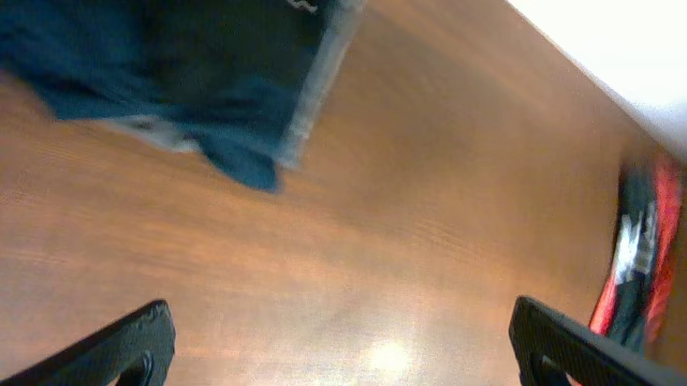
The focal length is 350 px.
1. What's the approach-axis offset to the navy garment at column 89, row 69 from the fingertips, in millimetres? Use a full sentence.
Looking down the gripper's axis, the fingertips are behind the navy garment at column 89, row 69 by 193 mm.
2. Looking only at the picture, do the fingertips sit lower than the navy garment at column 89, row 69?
Yes.
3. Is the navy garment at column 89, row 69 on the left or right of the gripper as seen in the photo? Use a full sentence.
The side of the gripper that the navy garment at column 89, row 69 is on is the left.
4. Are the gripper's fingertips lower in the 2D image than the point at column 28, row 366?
No.
